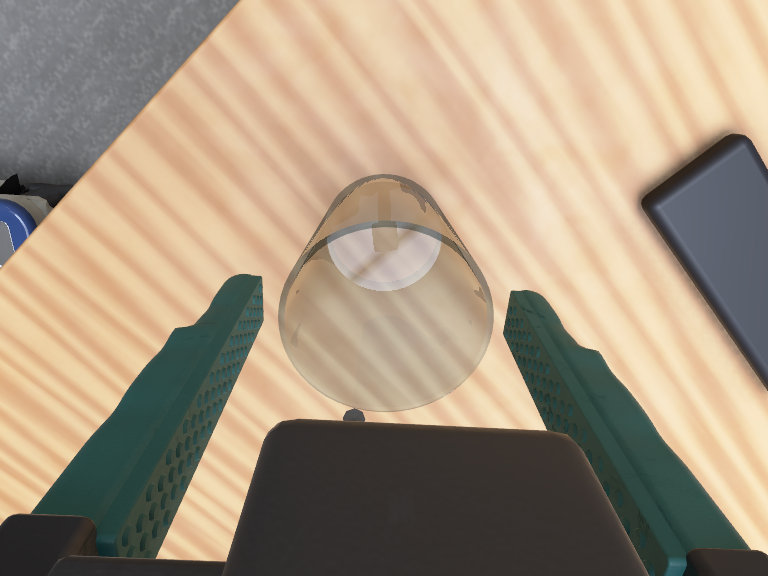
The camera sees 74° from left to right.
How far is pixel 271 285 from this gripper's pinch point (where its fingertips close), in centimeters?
10.6

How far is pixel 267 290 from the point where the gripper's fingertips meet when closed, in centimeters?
10.9

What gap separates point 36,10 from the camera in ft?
1.830

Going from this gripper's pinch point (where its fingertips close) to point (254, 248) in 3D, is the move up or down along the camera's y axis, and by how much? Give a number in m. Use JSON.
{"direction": "up", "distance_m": 0.025}

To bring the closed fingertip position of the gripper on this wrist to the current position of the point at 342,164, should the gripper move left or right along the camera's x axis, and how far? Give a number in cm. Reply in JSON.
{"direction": "left", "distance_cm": 2.0}

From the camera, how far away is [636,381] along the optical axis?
0.283 meters

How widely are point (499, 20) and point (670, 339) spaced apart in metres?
0.185

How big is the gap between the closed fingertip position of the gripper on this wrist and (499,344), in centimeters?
12.3

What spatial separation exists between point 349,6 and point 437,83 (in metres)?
0.048

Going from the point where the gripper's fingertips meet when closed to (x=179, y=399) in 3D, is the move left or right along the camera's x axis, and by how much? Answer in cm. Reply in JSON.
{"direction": "left", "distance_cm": 4.2}

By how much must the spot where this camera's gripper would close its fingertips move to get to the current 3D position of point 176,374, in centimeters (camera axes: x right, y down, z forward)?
(-4.5, 1.3, -6.0)

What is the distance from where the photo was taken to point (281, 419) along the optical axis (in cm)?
29.2

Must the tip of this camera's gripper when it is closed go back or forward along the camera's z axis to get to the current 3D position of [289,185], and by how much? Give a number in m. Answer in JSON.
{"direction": "forward", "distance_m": 0.068}

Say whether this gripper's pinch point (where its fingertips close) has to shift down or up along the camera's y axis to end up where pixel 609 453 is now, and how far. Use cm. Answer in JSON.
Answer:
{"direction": "down", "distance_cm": 2.6}

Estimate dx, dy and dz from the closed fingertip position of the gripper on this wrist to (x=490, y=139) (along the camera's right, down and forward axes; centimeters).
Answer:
(4.8, -7.3, 6.1)

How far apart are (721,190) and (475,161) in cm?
10.9

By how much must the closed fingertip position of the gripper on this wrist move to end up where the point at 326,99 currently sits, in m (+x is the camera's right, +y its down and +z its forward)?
(-0.026, -0.089, 0.053)

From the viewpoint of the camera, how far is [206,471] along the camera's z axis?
0.307m

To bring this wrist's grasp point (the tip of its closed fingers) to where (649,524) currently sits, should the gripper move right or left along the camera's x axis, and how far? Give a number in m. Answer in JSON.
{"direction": "right", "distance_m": 0.042}

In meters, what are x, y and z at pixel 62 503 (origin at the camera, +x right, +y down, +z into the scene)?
(-0.049, 0.033, 0.076)
